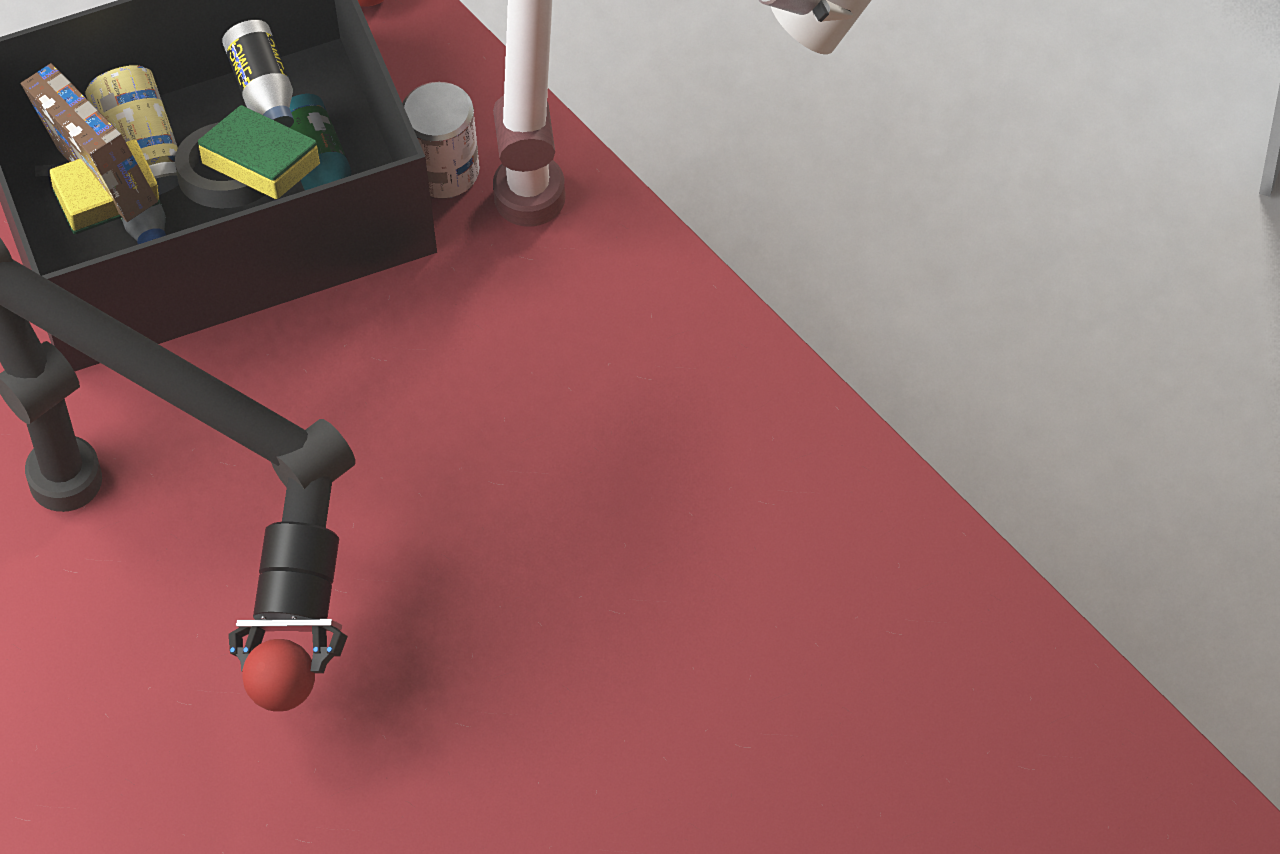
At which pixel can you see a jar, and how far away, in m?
[138,117], 4.001 m

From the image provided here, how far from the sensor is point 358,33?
4.051m

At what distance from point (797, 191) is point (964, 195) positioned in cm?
20.4

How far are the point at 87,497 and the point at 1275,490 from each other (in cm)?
146.4

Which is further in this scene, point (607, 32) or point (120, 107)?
point (607, 32)

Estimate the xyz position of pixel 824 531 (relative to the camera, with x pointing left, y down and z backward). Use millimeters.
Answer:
(-180, 102, -3878)

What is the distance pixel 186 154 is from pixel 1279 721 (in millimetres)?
1400

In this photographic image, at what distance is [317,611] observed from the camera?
3706mm

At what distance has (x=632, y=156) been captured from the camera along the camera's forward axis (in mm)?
4880

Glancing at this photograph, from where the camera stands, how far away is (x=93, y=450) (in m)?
3.910

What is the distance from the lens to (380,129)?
4.130 meters

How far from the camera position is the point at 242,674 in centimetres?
370.2

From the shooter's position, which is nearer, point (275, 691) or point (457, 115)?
point (275, 691)

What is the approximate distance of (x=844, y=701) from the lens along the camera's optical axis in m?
3.780

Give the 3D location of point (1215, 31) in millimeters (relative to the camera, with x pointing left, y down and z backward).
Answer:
(-719, -494, -4956)

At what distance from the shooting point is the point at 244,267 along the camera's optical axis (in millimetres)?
3957

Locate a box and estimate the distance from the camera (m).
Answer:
[89,140], 3.886 m

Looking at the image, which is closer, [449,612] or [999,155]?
[449,612]

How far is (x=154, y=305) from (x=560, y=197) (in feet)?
1.416
